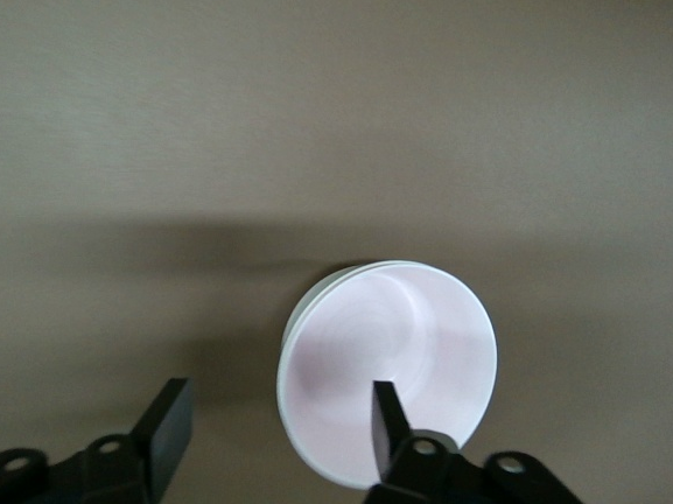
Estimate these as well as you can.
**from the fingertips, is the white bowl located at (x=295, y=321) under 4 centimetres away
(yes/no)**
No.

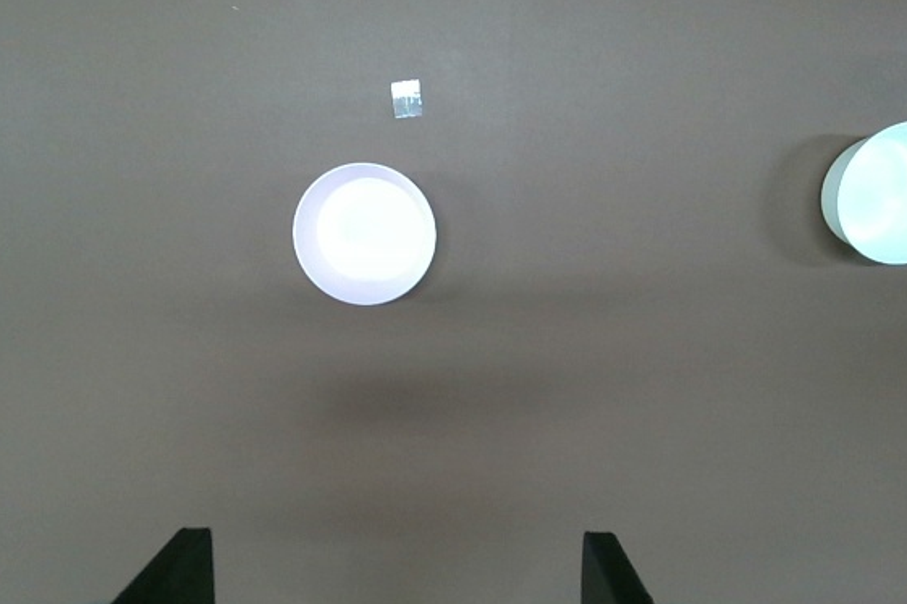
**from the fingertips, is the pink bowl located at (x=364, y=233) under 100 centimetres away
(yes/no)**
Yes.

